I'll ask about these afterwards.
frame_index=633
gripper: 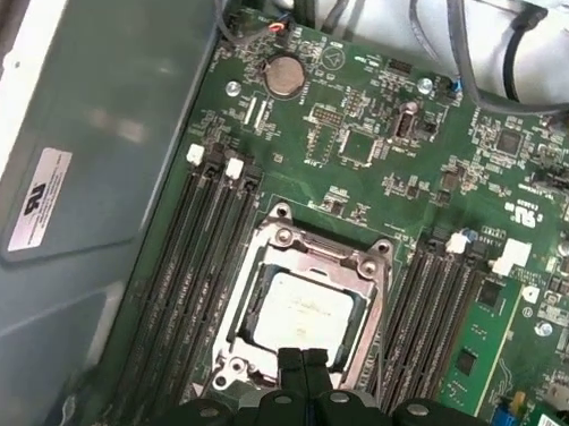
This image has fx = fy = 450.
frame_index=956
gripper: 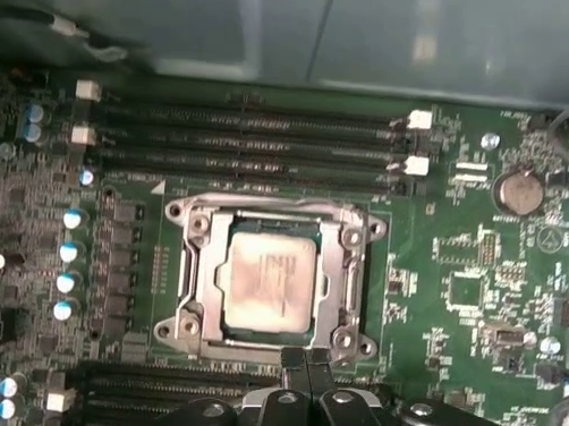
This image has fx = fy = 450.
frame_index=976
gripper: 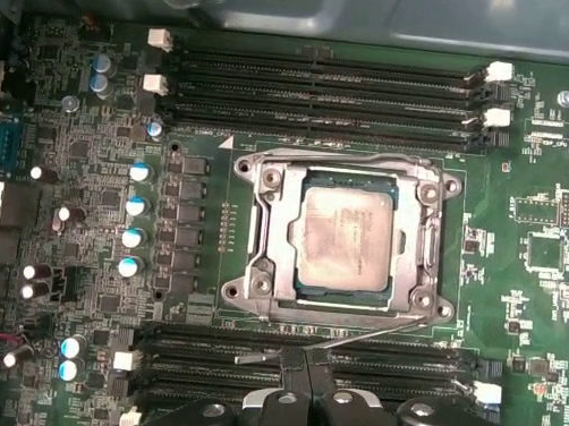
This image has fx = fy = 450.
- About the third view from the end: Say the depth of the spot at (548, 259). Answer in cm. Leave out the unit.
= 23.7
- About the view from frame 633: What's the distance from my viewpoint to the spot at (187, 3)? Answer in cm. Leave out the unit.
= 18.0
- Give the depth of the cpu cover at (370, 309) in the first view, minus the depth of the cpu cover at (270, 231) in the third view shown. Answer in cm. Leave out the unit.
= 3.8
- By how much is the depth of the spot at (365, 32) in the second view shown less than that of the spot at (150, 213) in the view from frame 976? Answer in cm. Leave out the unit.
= 5.0
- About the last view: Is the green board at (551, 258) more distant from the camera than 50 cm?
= no
